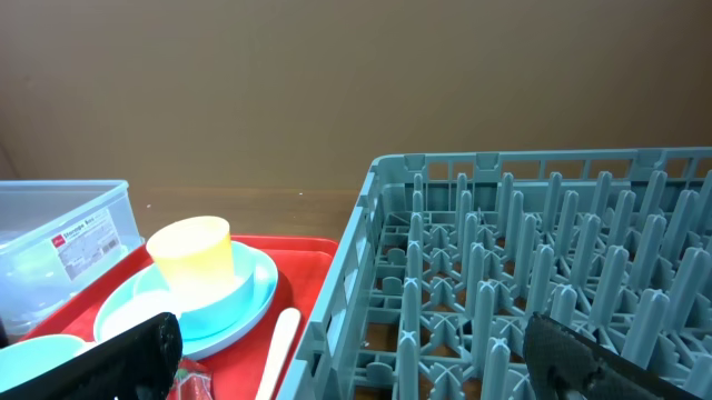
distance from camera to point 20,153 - 79cm
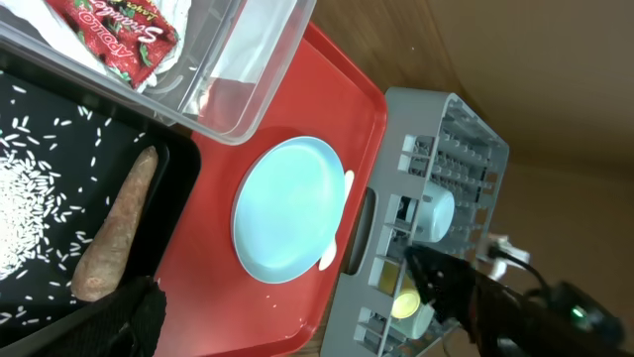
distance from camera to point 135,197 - 25cm
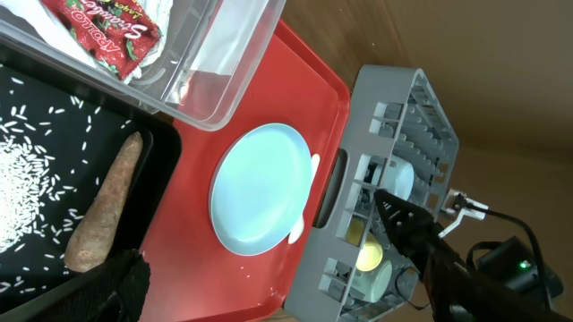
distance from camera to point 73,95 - 23cm
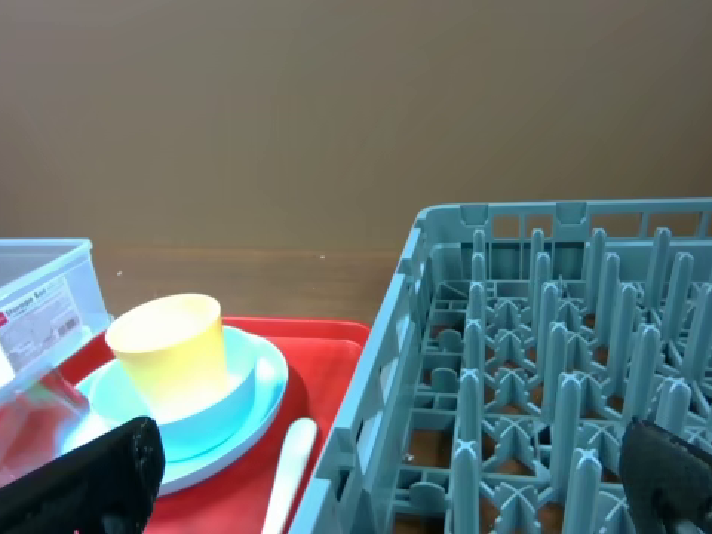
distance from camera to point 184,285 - 64cm
